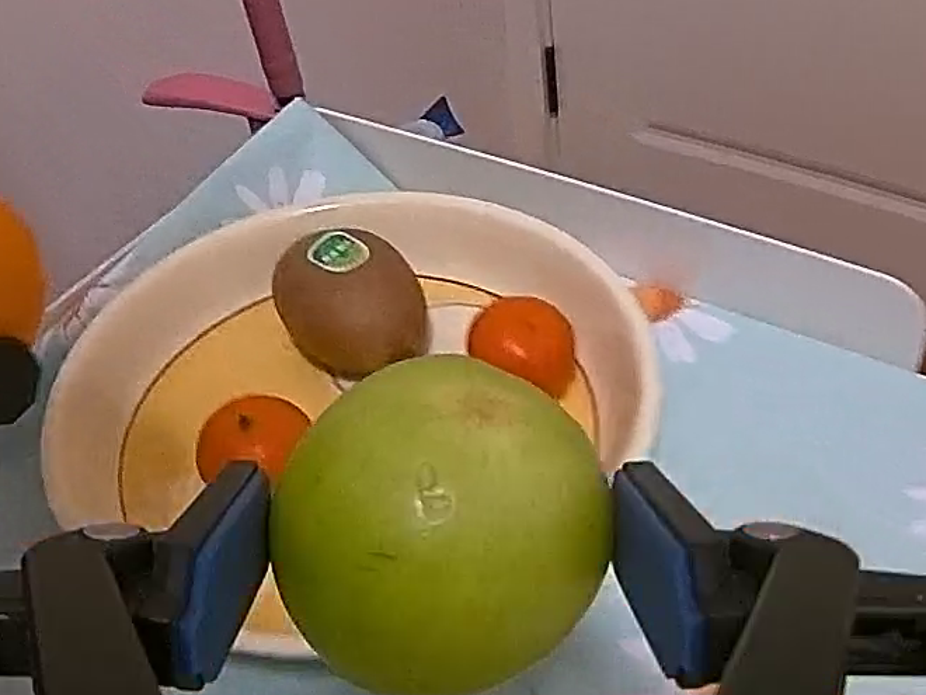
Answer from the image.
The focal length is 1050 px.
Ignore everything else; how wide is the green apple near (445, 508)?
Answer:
1.8 inches
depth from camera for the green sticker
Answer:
14.5 inches
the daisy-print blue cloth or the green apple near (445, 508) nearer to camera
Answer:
the green apple
